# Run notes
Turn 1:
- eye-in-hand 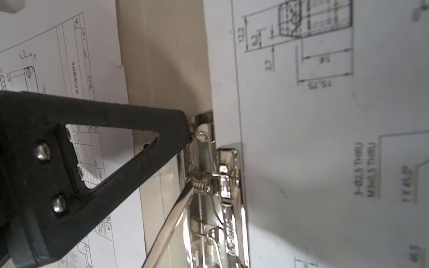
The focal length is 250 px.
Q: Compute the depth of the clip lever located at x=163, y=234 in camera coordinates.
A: 0.115 m
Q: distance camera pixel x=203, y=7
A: 0.118 m
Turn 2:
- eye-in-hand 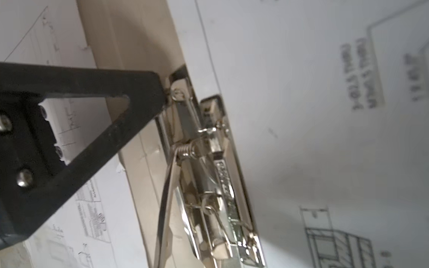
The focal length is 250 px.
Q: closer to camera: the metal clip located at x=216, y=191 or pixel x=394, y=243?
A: Pixel x=394, y=243
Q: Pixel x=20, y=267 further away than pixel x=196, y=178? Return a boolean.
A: True
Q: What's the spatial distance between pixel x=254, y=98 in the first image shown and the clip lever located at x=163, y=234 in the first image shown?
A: 0.070 m
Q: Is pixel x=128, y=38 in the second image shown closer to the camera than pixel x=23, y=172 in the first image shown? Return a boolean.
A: False
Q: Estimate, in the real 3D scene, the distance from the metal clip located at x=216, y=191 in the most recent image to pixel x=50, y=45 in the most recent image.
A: 0.140 m
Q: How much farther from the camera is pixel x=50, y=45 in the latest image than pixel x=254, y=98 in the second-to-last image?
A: 0.039 m
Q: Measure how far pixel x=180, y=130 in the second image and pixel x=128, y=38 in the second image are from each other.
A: 0.050 m
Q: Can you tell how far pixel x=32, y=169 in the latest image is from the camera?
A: 0.082 m
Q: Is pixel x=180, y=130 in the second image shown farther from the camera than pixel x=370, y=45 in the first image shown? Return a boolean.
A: True
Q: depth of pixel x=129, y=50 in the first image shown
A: 0.141 m
